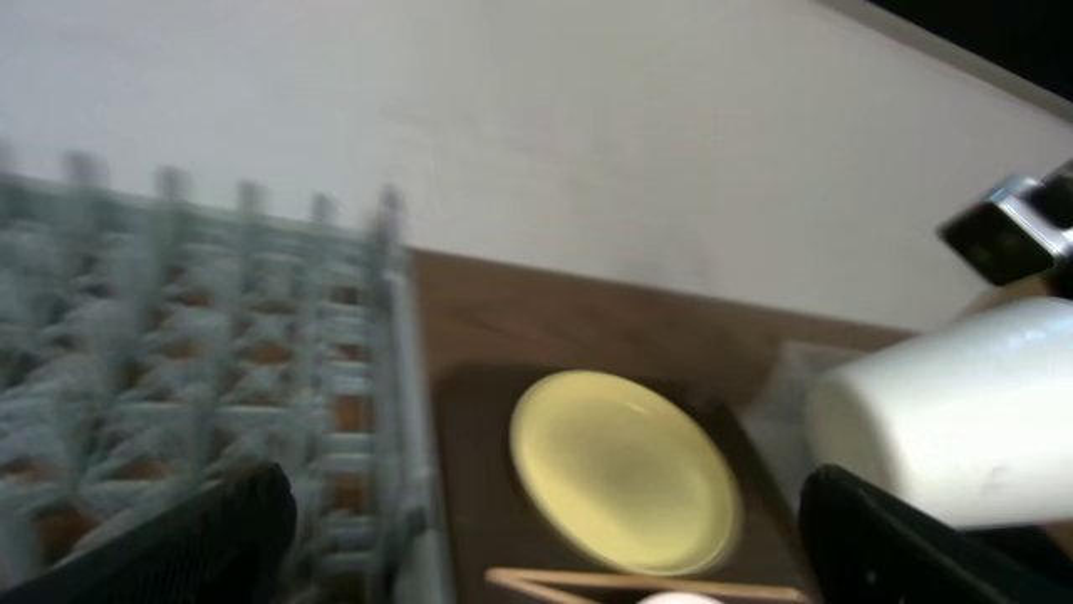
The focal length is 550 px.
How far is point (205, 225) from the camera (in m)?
0.47
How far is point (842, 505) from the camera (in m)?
0.08
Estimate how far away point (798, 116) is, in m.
0.60
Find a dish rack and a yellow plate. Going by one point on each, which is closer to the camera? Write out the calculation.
Dish rack: pixel (210, 343), depth: about 37.6 cm
Yellow plate: pixel (624, 470), depth: about 44.1 cm
Depths: 37.6 < 44.1
Closer to the camera: dish rack
